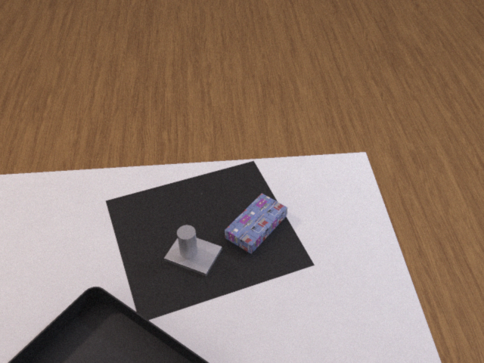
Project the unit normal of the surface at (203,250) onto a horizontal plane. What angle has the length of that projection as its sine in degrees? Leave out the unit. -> 0
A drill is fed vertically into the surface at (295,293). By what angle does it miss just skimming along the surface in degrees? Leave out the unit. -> 90
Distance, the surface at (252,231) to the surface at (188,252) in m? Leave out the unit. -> 0.13
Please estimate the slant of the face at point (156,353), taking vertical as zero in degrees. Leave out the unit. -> 90
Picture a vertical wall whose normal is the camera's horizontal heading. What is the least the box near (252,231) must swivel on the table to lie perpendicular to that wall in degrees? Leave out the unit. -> 38
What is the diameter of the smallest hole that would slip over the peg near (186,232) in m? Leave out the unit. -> 0.04
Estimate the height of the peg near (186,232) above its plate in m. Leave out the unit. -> 0.06
